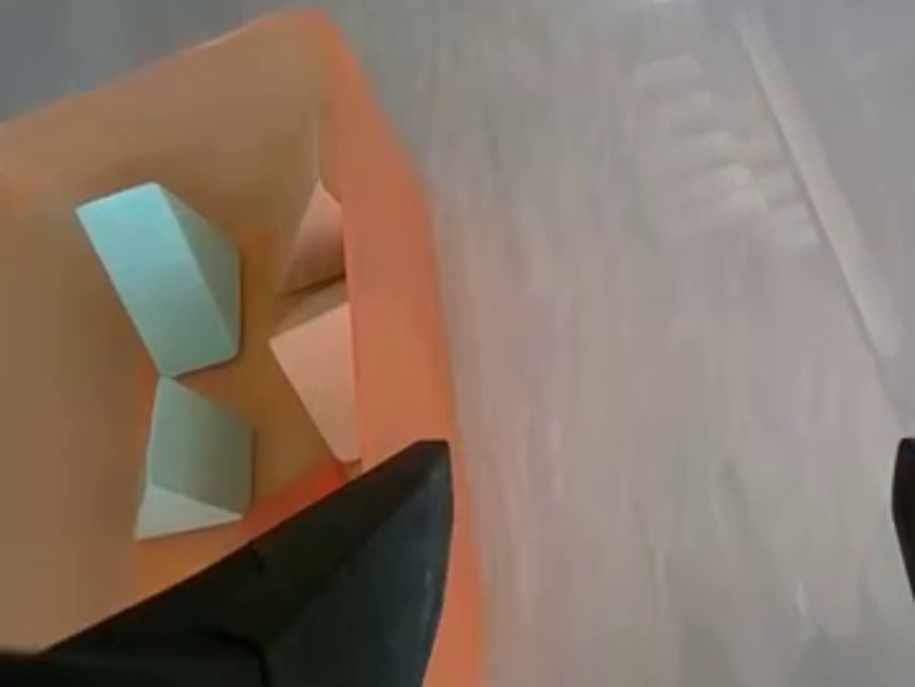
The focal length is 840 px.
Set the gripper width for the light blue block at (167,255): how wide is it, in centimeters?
4 cm wide.
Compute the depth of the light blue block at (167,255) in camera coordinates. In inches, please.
Approximately 10 in.
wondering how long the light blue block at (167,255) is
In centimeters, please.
It comes to about 6 cm.
